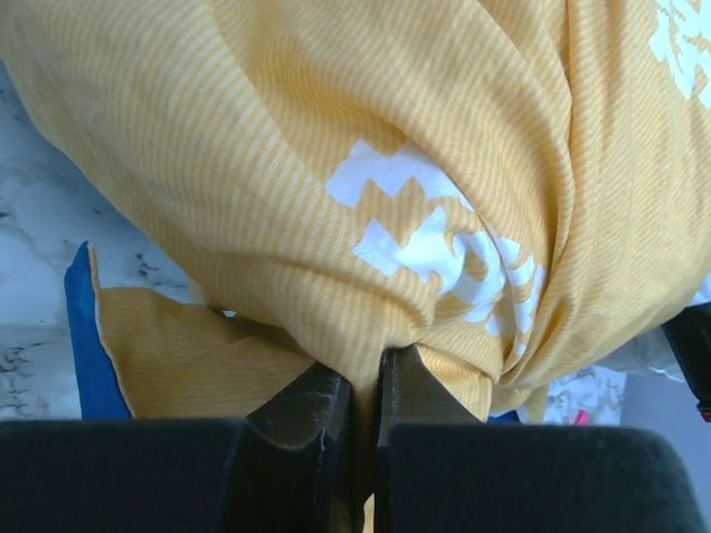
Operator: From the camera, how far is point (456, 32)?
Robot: 116 millimeters
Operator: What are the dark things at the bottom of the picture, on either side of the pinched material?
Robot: They look like the fingers of my own gripper.
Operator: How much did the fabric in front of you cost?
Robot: I can't tell what the fabric cost from a photo.
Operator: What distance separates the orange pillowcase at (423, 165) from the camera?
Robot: 118 millimeters
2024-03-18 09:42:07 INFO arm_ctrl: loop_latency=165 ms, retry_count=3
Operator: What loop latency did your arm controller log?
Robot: The logged loop latency was 165 ms.
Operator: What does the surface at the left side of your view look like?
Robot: White with dark marble-like veining
